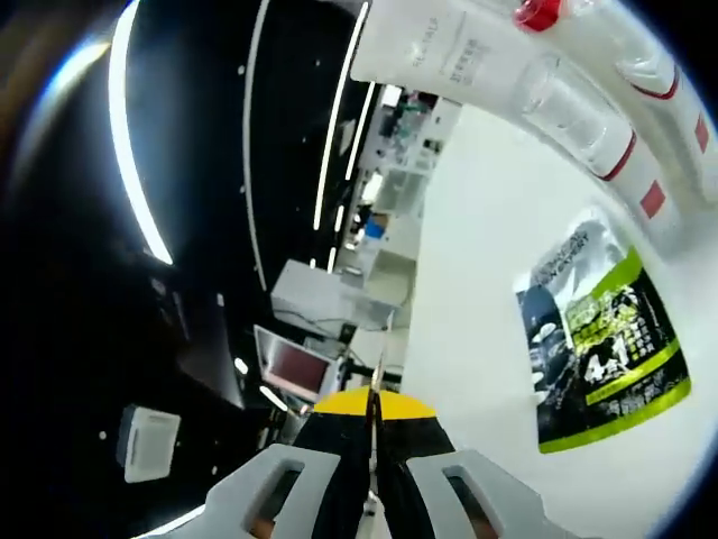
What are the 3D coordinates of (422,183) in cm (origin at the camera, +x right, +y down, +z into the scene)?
(38.0, -77.6, 175.4)

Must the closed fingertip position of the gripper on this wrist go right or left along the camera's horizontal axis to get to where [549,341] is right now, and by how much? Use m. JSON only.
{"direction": "right", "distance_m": 0.123}

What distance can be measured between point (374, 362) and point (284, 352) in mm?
1394

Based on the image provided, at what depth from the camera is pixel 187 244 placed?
209.1cm

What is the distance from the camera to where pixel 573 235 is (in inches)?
5.52

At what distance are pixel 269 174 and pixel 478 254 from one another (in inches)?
139.98

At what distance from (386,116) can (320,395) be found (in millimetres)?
5257

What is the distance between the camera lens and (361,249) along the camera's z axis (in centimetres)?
328.3

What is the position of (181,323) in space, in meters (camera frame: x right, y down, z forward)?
(-0.591, 0.130, 0.541)

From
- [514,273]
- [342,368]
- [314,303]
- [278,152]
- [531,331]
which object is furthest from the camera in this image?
[314,303]

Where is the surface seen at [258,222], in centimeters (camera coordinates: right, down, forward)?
(-178.9, -90.1, 328.8)

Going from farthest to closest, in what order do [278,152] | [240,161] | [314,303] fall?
[314,303], [278,152], [240,161]

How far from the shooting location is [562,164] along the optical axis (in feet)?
0.532

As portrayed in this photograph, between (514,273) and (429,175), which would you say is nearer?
(514,273)

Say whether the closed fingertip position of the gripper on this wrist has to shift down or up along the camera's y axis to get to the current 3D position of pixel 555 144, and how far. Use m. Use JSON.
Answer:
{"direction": "up", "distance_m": 0.117}

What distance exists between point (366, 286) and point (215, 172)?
2.702 meters

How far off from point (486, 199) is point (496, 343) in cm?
23.7

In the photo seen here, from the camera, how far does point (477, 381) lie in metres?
0.226

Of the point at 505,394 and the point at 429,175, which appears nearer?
the point at 505,394

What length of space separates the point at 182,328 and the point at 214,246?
2550 millimetres

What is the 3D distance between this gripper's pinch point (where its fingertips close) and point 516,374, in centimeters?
12.4

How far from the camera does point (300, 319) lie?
4550 mm

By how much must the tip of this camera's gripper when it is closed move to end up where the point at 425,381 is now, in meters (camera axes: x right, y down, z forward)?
(0.073, 0.110, 0.235)

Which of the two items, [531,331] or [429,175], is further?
[429,175]

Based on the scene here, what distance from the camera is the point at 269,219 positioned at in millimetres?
3535

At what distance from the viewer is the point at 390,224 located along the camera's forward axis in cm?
261.8

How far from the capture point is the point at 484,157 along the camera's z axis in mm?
384
